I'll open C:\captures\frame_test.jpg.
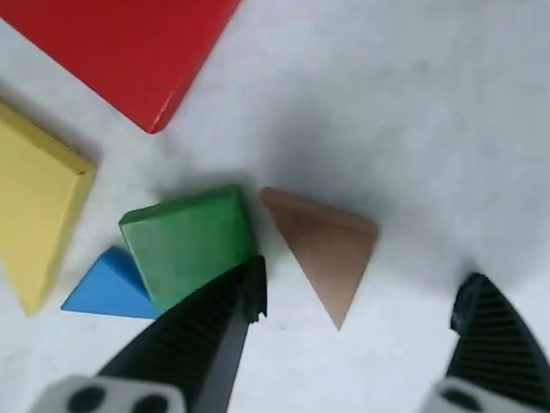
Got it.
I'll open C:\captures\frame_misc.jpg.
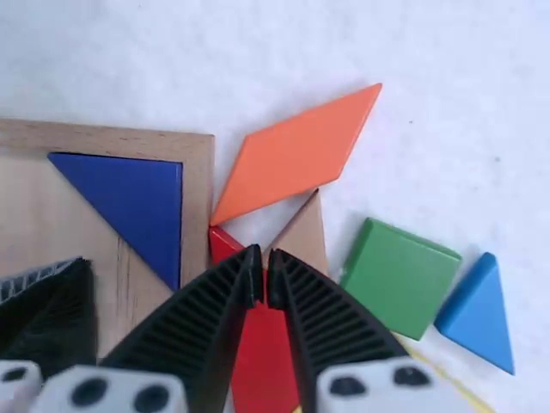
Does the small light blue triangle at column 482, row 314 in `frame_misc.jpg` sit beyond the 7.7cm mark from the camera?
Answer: Yes
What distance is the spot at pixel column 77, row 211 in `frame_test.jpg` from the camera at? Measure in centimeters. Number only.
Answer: 13.8
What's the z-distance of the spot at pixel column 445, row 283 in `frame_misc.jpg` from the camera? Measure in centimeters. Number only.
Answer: 13.8
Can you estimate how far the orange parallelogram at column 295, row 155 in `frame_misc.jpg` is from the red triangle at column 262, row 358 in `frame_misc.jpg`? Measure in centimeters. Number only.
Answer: 7.9
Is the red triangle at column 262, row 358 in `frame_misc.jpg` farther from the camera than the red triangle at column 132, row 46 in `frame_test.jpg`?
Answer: Yes
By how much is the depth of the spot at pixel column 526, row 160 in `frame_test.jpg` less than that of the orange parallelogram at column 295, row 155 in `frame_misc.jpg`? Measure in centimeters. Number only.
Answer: 3.2
